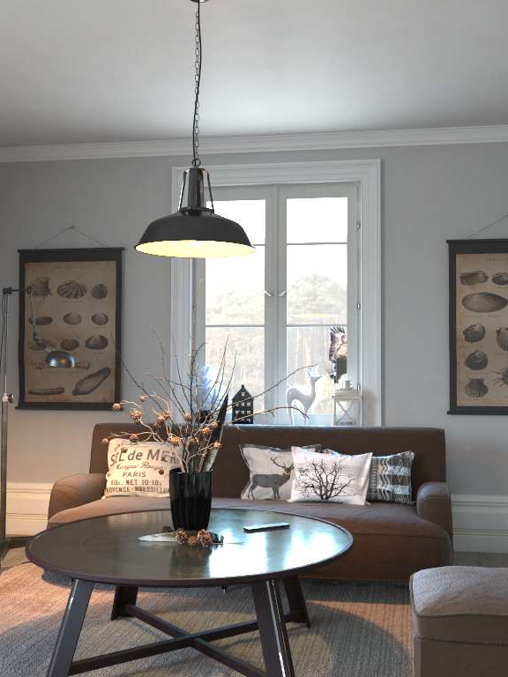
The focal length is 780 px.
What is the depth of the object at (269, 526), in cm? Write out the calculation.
Opposite edges: (243, 530), (289, 523)
Real size ≈ 20.1 cm
Size in pixels = sqrt((289 - 243)^2 + (530 - 523)^2) = 47 px
Distance from the camera = focal length * real size / size in pixels = 780 * 20.1 / 47 = 333.6 cm
